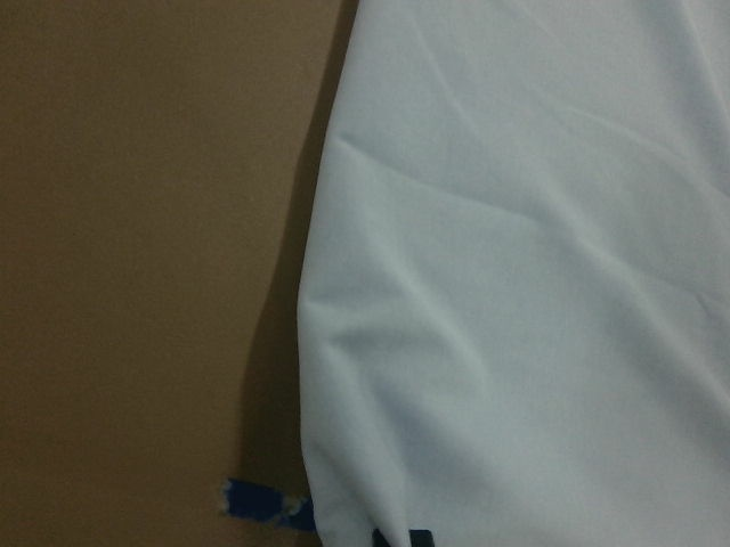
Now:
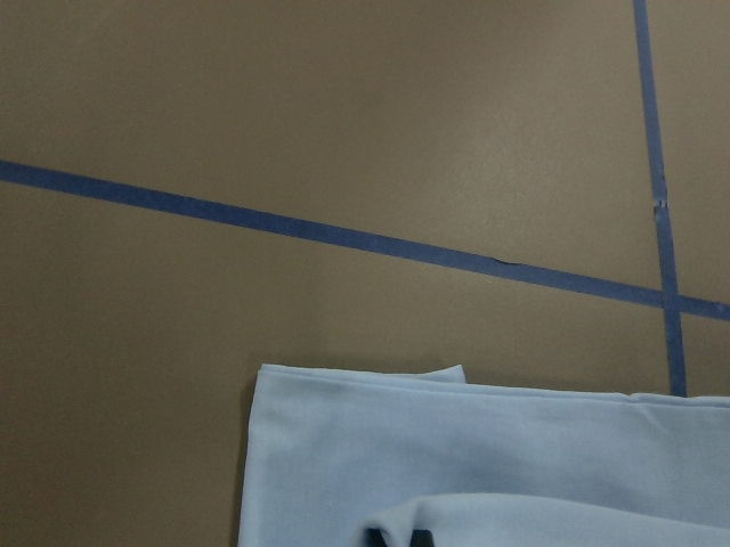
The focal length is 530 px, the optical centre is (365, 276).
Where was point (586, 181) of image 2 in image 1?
out of view
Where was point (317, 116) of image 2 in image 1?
out of view
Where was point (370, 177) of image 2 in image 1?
out of view
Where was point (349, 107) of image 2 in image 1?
out of view
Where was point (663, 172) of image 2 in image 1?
out of view
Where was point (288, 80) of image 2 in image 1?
out of view
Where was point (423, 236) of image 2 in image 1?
out of view
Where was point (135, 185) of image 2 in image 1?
out of view
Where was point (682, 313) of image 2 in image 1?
out of view
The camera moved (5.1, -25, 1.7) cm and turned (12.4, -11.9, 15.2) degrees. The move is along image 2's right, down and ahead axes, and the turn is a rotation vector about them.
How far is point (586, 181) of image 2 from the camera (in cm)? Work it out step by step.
Match in image 1: out of view, so can't triangulate
Depth ≈ 30.2 cm
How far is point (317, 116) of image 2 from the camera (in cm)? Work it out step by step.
Match in image 1: out of view, so can't triangulate
Depth ≈ 28.3 cm
